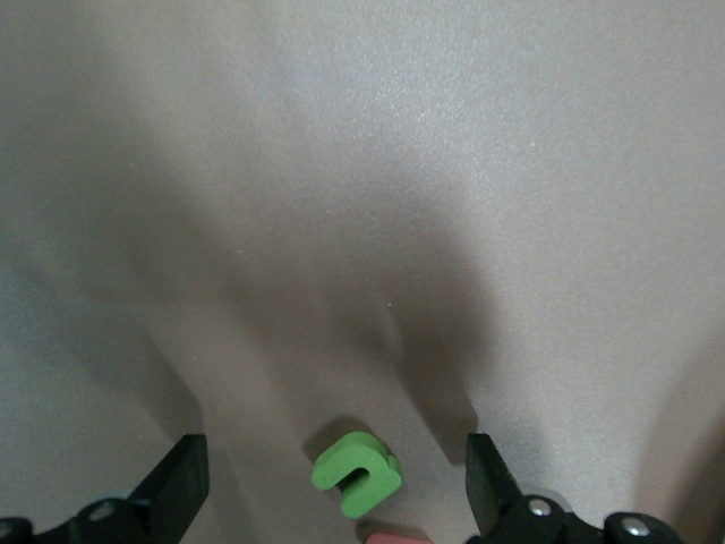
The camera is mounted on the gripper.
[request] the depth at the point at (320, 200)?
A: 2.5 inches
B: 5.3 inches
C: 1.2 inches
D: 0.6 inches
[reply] B
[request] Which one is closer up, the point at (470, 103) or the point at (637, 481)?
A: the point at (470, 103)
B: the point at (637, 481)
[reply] A
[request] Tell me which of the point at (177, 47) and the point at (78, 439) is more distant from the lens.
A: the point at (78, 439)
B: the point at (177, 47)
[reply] A
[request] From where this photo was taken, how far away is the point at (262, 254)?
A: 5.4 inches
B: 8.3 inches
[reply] A
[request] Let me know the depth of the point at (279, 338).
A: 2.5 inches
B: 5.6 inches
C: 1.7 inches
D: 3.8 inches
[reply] B
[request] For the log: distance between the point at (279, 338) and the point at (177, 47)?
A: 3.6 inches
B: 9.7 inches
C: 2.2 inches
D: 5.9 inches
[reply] A
